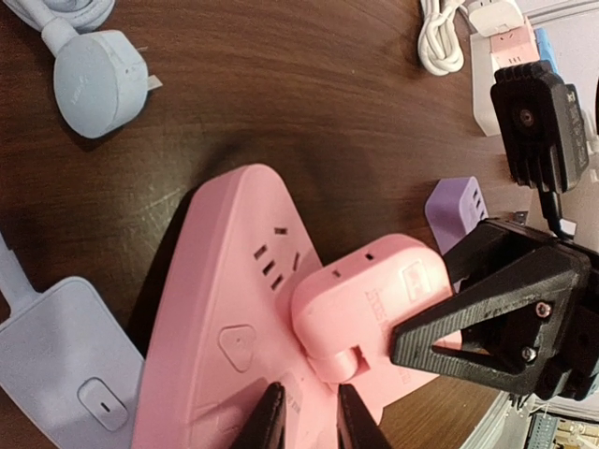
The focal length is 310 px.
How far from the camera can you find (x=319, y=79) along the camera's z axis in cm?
17.2

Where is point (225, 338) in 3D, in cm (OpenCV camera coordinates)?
(-2.4, 3.0, 8.5)

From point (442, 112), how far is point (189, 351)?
0.286 meters

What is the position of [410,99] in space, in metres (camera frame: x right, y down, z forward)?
(0.083, -0.108, 0.230)

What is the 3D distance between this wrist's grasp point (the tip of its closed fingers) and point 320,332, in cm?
2.2

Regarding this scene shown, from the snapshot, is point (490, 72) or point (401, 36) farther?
point (490, 72)

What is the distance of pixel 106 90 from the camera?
7.9 centimetres

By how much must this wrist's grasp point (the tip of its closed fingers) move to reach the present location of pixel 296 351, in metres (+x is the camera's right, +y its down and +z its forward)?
(-0.005, -0.010, 0.017)

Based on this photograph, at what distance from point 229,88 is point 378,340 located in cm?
12.8

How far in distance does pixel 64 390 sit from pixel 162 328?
0.040 meters

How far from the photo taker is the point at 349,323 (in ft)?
0.330

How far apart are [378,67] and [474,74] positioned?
213mm

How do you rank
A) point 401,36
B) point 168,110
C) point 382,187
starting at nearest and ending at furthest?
1. point 168,110
2. point 382,187
3. point 401,36

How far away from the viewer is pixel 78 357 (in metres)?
0.075

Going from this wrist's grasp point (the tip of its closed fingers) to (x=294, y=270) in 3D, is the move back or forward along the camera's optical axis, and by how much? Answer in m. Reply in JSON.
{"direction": "forward", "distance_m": 0.025}

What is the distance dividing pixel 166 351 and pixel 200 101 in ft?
0.346

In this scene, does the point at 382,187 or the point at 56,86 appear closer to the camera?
the point at 56,86

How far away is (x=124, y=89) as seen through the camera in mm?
82

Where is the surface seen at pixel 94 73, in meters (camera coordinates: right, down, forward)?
(-0.068, -0.051, 0.076)

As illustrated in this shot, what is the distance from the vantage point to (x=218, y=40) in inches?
5.22

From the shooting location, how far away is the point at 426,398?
9.70 inches

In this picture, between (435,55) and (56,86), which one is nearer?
(56,86)

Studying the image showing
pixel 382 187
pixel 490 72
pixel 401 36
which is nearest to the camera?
pixel 382 187

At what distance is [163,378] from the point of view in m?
0.077

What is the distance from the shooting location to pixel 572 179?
0.093 metres

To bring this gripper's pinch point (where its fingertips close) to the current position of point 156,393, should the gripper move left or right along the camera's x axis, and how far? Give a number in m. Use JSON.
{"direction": "left", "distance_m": 0.044}

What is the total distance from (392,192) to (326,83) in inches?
3.36
